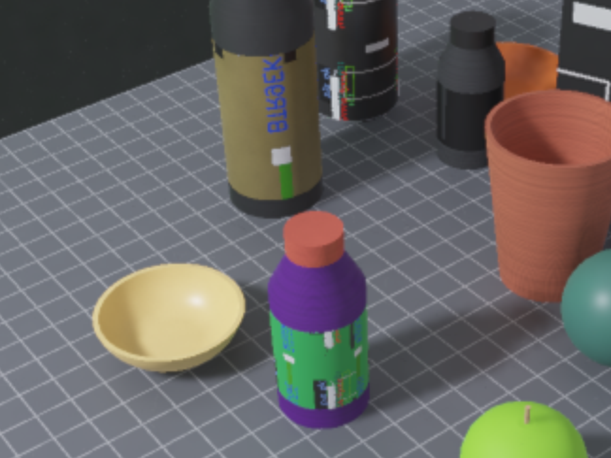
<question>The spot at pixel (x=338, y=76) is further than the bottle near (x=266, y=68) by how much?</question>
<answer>Around 0.132m</answer>
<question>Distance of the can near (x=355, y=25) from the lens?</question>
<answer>Around 0.879m</answer>
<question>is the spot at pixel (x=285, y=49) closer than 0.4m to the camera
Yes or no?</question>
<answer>No</answer>
